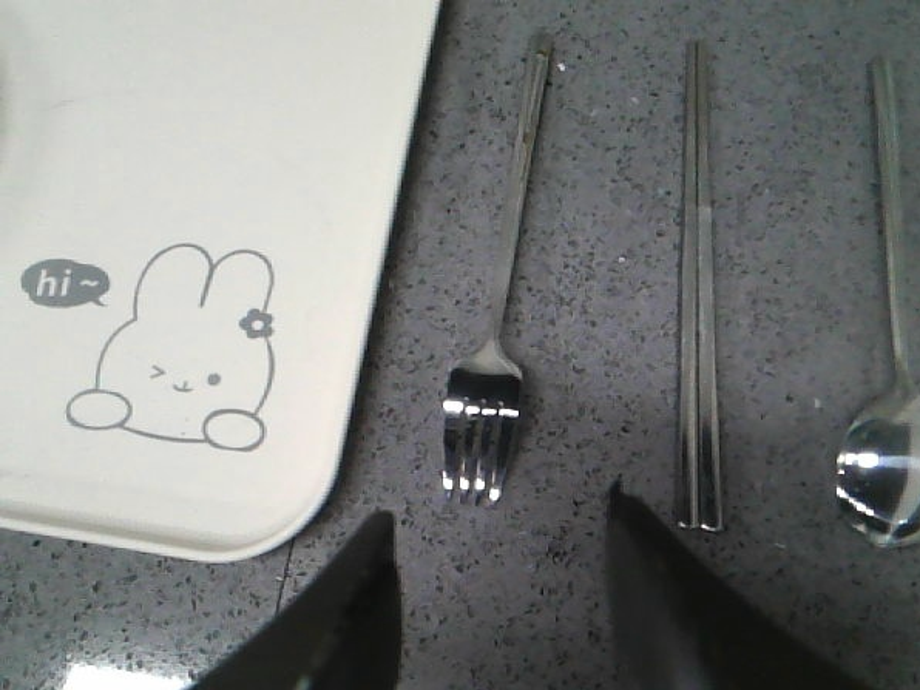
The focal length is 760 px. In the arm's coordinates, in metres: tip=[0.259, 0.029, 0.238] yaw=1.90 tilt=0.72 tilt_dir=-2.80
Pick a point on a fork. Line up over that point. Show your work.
Fork: at (482, 405)
Spot straight below the gripper: (514, 604)
Error right in the picture ≈ -0.008 m
Error up in the picture ≈ 0.059 m
Picture right, in the arm's axes = (cos(yaw), sin(yaw)) = (cos(1.90), sin(1.90)) = (-0.323, 0.946)
Picture up, in the arm's axes = (-sin(yaw), cos(yaw)) = (-0.946, -0.323)
Move = error right × picture right + error up × picture up = -0.008 × (-0.323, 0.946) + 0.059 × (-0.946, -0.323) = (-0.053, -0.027) m
Goal = tip + move = (0.259, 0.029) + (-0.053, -0.027) = (0.206, 0.002) m
Distance to move = √((-0.053)² + (-0.027)²) = 0.059 m
Lined up already (within 0.02 m)? 0.059 ≥ 0.02, so no
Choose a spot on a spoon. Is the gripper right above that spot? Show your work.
Spoon: at (897, 474)
Spot straight below the gripper: (514, 604)
Error right in the picture ≈ 0.122 m
Error up in the picture ≈ 0.038 m
Picture right, in the arm's axes = (cos(yaw), sin(yaw)) = (cos(1.90), sin(1.90)) = (-0.323, 0.946)
Picture up, in the arm's axes = (-sin(yaw), cos(yaw)) = (-0.946, -0.323)
Move = error right × picture right + error up × picture up = 0.122 × (-0.323, 0.946) + 0.038 × (-0.946, -0.323) = (-0.075, 0.103) m
Goal = tip + move = (0.259, 0.029) + (-0.075, 0.103) = (0.184, 0.132) m
Distance to move = √((-0.075)² + 0.103²) = 0.127 m
Lined up (within 0.02 m)? 0.127 ≥ 0.02, so no
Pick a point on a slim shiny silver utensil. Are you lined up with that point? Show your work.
Slim shiny silver utensil: at (698, 493)
Spot straight below the gripper: (514, 604)
Error right in the picture ≈ 0.060 m
Error up in the picture ≈ 0.032 m
Picture right, in the arm's axes = (cos(yaw), sin(yaw)) = (cos(1.90), sin(1.90)) = (-0.323, 0.946)
Picture up, in the arm's axes = (-sin(yaw), cos(yaw)) = (-0.946, -0.323)
Move = error right × picture right + error up × picture up = 0.060 × (-0.323, 0.946) + 0.032 × (-0.946, -0.323) = (-0.050, 0.046) m
Goal = tip + move = (0.259, 0.029) + (-0.050, 0.046) = (0.209, 0.075) m
Distance to move = √((-0.050)² + 0.046²) = 0.068 m
Lined up (within 0.02 m)? 0.068 ≥ 0.02, so no
